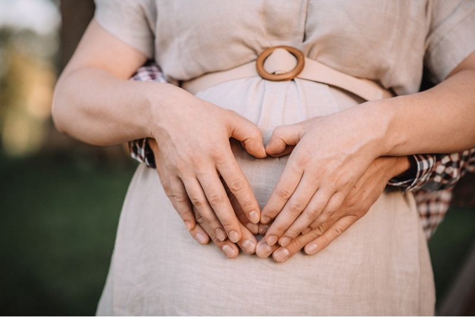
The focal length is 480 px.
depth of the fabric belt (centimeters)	57.9
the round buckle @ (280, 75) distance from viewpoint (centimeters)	56.9
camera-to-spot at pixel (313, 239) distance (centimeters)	52.4
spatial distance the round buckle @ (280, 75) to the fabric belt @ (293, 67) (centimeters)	2.2
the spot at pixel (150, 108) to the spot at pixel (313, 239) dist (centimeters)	22.5
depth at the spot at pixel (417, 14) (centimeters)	55.6
